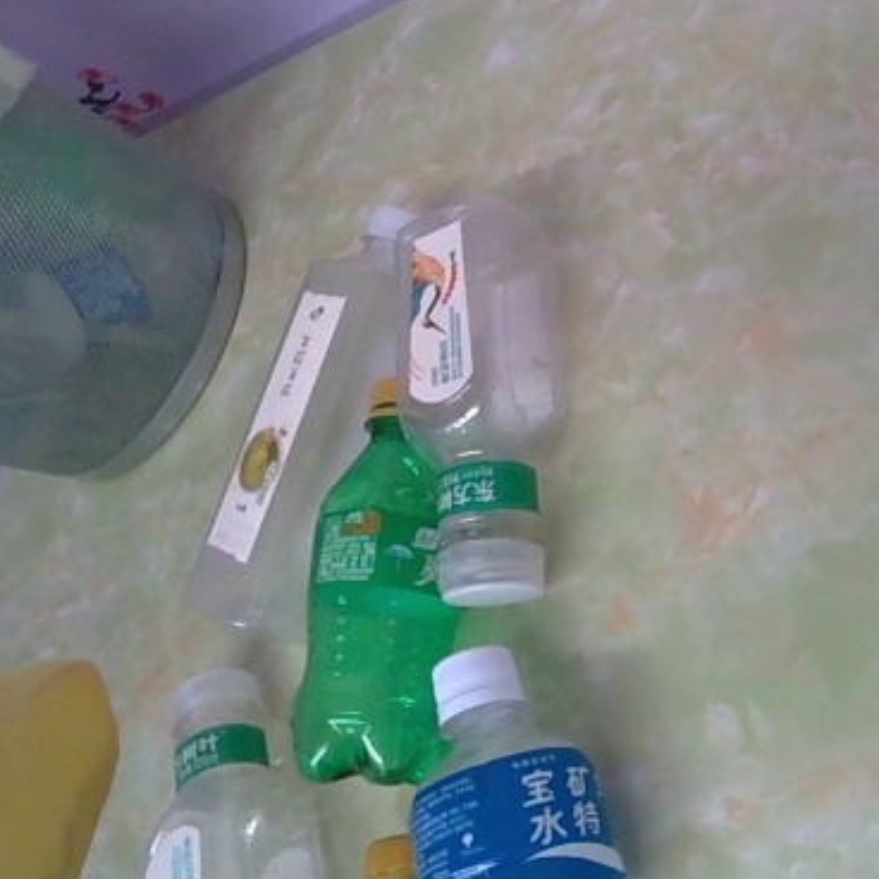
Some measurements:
Between the white-labelled bottle at pixel (306, 433) and the white-capped bottle at pixel (483, 402), which lies closer to the gripper fingers?
The white-capped bottle.
Given the gripper's current pointing direction, how far ahead of the fingertips is the green bottle at pixel (388, 863)? Answer in centimetres.
14.9 cm.
which direction should the robot hand go, and how much, to face the green bottle at pixel (388, 863) straight on
Answer in centimetres.
Left by 6.1 cm and down by 23.6 cm.
